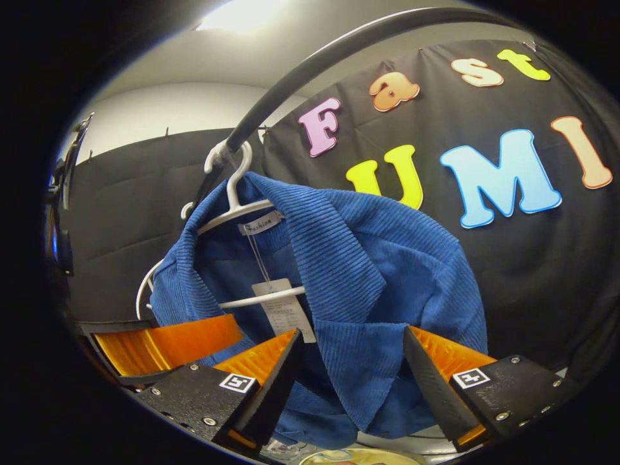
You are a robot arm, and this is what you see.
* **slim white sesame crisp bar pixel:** Not in view.
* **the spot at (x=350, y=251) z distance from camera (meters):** 0.153
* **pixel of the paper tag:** (x=282, y=310)
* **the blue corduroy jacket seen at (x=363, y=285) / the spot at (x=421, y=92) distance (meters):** 0.862
